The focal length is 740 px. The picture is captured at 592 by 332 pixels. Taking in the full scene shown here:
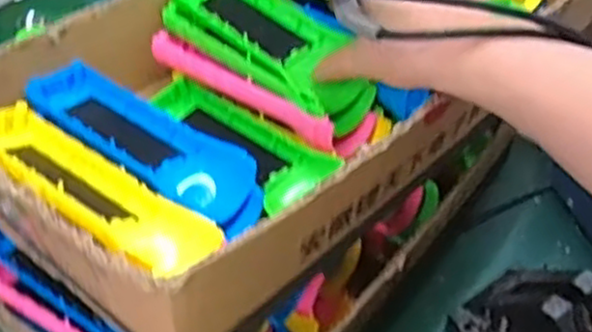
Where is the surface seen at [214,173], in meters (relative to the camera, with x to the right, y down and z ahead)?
(-0.045, 0.004, 0.408)

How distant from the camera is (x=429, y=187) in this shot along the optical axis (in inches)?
21.14

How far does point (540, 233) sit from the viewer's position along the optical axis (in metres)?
0.59

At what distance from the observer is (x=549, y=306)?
1.505 ft

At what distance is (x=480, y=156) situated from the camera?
0.56 metres

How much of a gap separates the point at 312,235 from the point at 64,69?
0.21 meters

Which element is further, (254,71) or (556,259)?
(556,259)

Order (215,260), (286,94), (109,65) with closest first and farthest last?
(215,260), (286,94), (109,65)

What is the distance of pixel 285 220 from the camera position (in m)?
0.32

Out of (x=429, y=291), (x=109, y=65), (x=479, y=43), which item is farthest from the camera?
(x=429, y=291)

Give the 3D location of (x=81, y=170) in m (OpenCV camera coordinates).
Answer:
(-0.114, 0.002, 0.393)

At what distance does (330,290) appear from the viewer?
493 millimetres

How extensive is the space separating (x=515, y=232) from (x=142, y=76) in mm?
321

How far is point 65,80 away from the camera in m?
0.47

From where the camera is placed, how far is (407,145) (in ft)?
1.26

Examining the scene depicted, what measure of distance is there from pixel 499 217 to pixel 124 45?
332 mm

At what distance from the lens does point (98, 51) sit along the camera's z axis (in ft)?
1.57

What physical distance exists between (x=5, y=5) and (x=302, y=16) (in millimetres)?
589

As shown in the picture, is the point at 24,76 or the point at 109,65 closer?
the point at 24,76

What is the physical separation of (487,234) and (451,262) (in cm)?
6.0

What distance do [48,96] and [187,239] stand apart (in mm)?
160

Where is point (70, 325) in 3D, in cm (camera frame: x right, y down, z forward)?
(-12.8, 9.1, 42.1)

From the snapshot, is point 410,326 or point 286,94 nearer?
point 286,94
